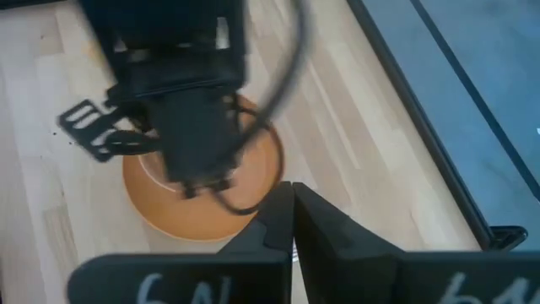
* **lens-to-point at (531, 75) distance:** 1.82 m
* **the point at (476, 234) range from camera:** 0.49 m
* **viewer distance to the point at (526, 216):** 1.53 m
